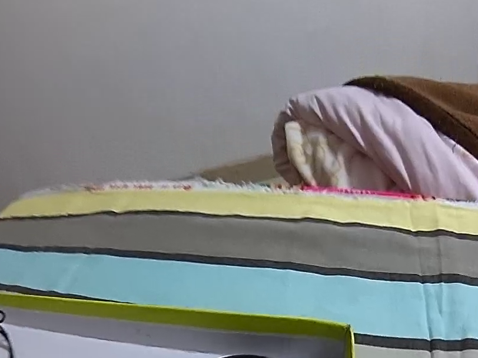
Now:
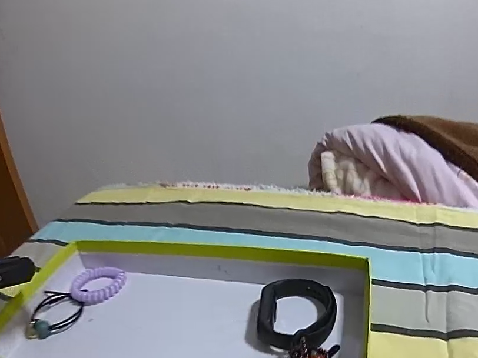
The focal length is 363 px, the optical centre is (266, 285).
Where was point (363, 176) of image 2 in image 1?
[336, 151]
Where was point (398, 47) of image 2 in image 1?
[369, 1]
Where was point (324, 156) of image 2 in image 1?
[289, 126]
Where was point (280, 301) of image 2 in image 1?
out of view
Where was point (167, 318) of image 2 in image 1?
out of view
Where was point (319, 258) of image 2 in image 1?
[276, 324]
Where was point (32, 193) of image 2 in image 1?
out of view
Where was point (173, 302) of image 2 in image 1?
out of view
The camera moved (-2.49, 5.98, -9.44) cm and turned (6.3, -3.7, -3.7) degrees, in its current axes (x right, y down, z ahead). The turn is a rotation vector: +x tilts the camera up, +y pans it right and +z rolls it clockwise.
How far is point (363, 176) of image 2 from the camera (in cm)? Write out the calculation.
Same point in image 1: (336, 151)
Lens distortion: too large to triangulate
Depth ≈ 60.7 cm
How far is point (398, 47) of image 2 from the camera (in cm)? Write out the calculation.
Same point in image 1: (369, 1)
Lens distortion: too large to triangulate
Depth ≈ 112.4 cm
